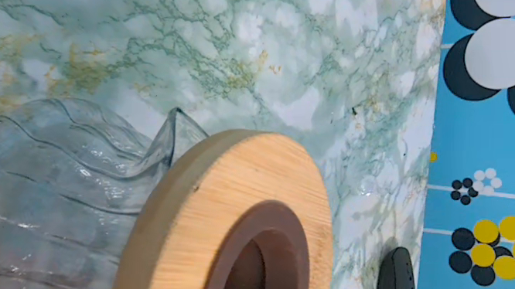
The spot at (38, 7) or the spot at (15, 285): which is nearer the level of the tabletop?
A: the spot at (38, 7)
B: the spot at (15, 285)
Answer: A
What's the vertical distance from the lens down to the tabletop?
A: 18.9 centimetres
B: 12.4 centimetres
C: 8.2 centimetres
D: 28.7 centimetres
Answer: A
